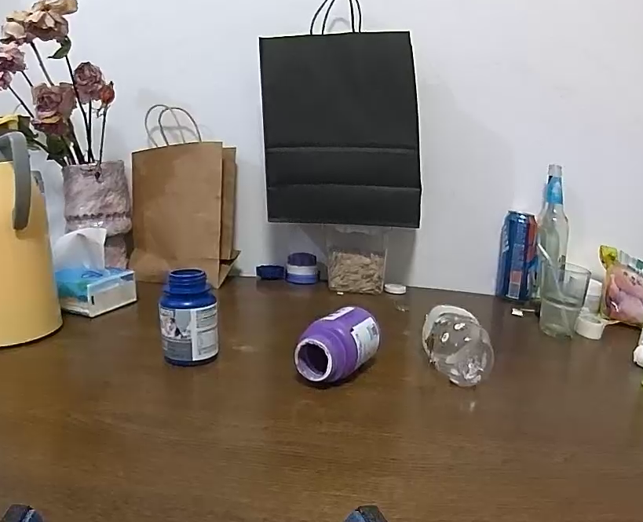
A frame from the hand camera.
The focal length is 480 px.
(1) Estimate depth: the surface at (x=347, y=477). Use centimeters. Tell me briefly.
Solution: Measured from the camera, the surface at (x=347, y=477) is 32.5 centimeters away.
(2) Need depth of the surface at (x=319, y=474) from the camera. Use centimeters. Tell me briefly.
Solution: The range from the camera to the surface at (x=319, y=474) is 32.5 centimeters.
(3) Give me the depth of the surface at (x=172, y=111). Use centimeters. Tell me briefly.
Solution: Measured from the camera, the surface at (x=172, y=111) is 88.9 centimeters away.
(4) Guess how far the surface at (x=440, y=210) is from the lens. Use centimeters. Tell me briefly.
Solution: The surface at (x=440, y=210) is at a depth of 89.9 centimeters.
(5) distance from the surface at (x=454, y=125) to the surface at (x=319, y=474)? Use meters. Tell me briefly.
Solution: Measured in 3D, the distance from the surface at (x=454, y=125) to the surface at (x=319, y=474) is 0.726 meters.
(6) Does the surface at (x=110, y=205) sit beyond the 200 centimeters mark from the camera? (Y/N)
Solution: N
